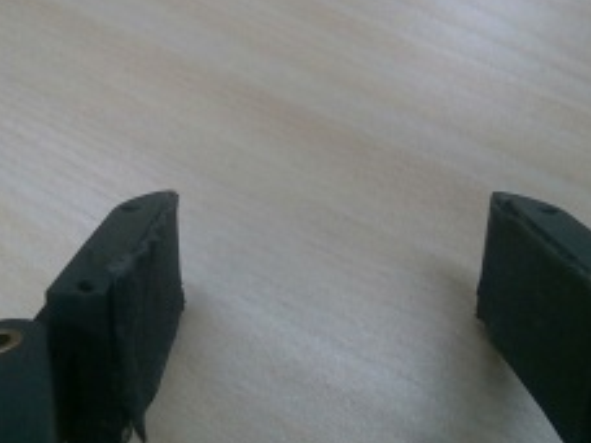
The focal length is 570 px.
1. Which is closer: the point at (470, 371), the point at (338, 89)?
the point at (470, 371)
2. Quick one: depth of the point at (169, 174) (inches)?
approximately 5.0 inches
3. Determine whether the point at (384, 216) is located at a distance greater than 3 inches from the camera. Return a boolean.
true
